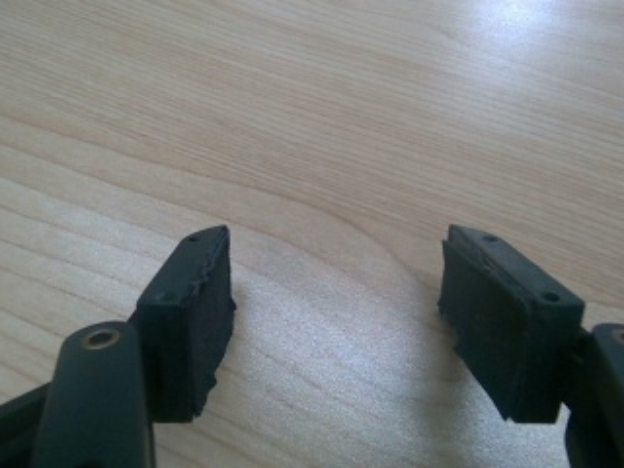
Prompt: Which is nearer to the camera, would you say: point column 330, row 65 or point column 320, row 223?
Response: point column 320, row 223

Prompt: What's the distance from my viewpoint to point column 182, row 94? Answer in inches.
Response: 5.9 inches

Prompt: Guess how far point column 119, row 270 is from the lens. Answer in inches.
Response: 4.5 inches

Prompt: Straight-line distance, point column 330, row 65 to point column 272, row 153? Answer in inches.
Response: 1.8 inches

